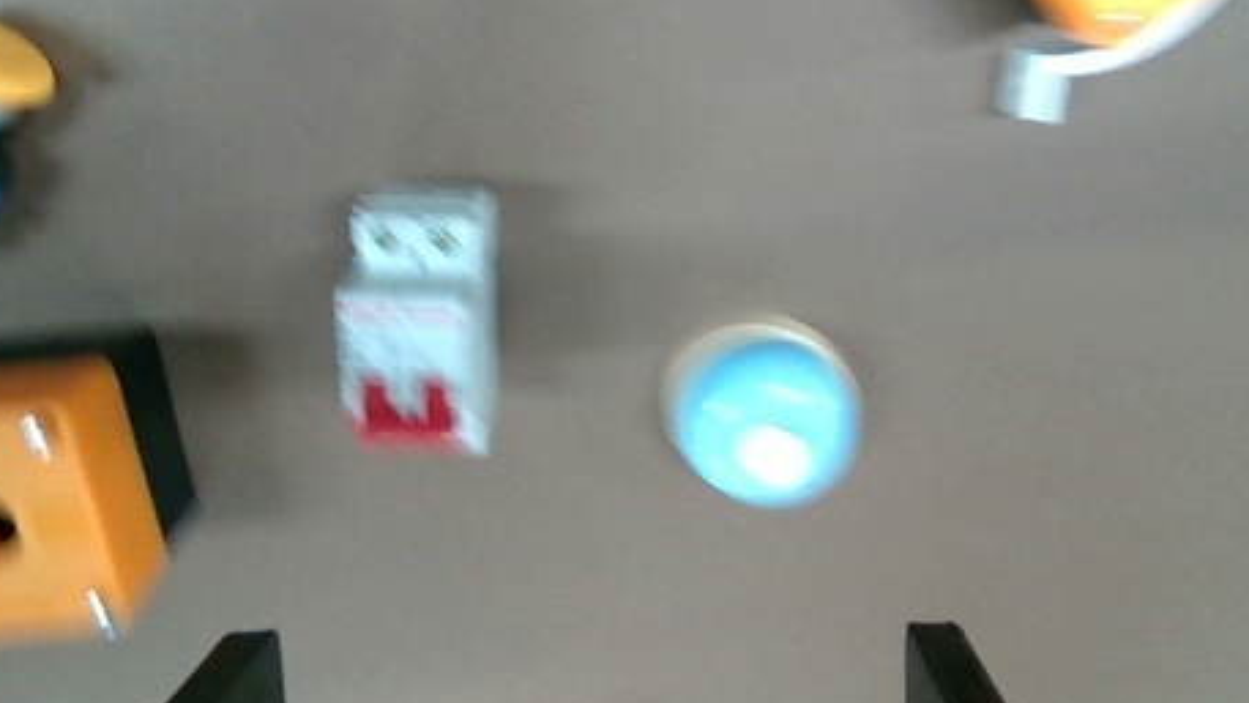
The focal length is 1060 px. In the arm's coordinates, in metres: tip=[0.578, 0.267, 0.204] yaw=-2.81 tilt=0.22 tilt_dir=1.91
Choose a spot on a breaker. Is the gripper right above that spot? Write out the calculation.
Breaker: pixel (419, 354)
Where the gripper would land: (624, 237)
Gap right in the picture ≈ -0.058 m
Gap up in the picture ≈ -0.015 m
Picture right, in the arm's axes = (cos(yaw), sin(yaw)) = (cos(-2.81), sin(-2.81)) = (-0.946, -0.326)
Picture up, in the arm's axes = (-sin(yaw), cos(yaw)) = (0.326, -0.946)
Move = gap right × picture right + gap up × picture up = -0.058 × (-0.946, -0.326) + (-0.015) × (0.326, -0.946) = (0.050, 0.033) m
Target = tip + move = (0.578, 0.267) + (0.050, 0.033) = (0.628, 0.300) m
Length of the move = √(0.050² + 0.033²) = 0.060 m
Lined up (within 0.02 m)? 0.060 ≥ 0.02, so no
